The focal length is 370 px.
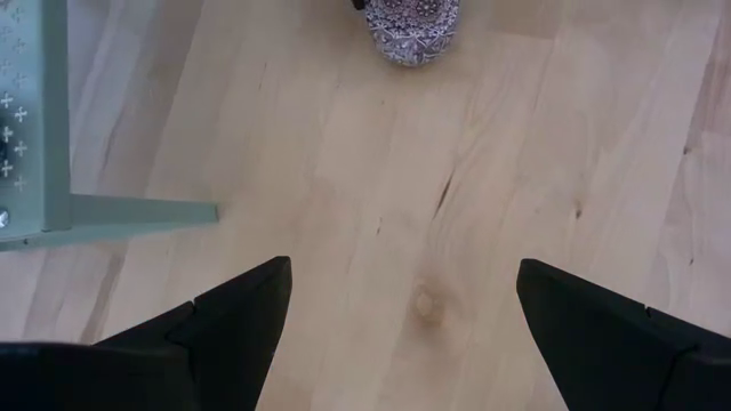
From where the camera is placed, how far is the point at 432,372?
0.26 m

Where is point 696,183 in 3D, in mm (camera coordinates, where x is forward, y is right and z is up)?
(244, 218, 17)

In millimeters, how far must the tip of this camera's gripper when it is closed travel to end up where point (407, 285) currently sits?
168

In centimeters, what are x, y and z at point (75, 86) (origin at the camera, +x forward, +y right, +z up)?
(33.9, -27.2, 11.4)

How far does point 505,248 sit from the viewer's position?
10.32 inches

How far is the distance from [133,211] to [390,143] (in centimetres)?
17.5

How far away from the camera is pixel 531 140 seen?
0.26 metres

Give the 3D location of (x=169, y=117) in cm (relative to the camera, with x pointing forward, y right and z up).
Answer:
(31.9, -17.3, 8.0)

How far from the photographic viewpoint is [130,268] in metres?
0.32

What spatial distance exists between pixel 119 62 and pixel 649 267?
1.501 ft

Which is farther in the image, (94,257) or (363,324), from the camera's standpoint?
(94,257)

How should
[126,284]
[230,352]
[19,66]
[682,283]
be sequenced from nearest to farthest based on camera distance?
1. [230,352]
2. [19,66]
3. [682,283]
4. [126,284]

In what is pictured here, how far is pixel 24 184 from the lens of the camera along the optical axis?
174 mm

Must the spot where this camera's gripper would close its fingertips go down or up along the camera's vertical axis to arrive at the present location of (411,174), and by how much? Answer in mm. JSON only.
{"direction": "up", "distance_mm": 45}

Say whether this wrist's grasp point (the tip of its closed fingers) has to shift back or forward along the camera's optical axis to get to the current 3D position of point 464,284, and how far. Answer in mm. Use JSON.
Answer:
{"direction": "forward", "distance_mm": 156}

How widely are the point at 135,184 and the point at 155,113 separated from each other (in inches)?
2.54

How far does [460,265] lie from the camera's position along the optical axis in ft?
0.88

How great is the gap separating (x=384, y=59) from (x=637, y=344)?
0.873 feet

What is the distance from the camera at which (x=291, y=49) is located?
303mm

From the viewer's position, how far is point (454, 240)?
26.9 centimetres

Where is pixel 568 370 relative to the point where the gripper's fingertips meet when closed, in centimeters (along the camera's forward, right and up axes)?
(-2.6, 3.5, -1.8)

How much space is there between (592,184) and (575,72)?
0.266 feet

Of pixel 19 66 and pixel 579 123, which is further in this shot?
pixel 579 123

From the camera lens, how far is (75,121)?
33.6 centimetres

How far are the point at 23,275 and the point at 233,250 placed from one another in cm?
20.9

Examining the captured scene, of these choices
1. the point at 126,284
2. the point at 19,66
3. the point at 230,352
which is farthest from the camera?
the point at 126,284

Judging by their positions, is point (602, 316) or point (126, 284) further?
point (126, 284)
